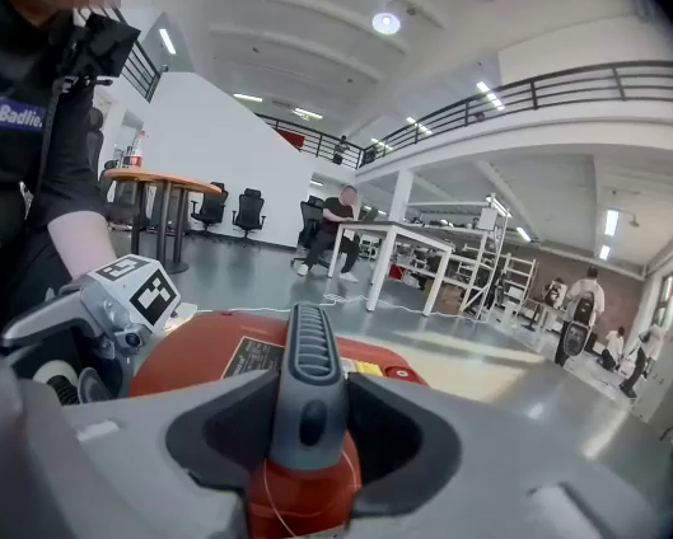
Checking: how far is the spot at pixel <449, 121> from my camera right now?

approx. 2.94 m

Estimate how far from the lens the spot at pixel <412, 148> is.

approx. 3.42 m

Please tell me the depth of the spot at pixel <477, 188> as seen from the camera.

approx. 3.84 m

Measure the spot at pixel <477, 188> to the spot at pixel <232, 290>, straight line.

approx. 5.23 m

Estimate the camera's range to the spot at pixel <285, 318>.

approx. 1.08 m

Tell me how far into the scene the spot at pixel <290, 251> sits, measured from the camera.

approx. 4.14 m

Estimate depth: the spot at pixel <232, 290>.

approx. 1.27 m

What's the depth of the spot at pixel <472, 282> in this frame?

approx. 2.47 m

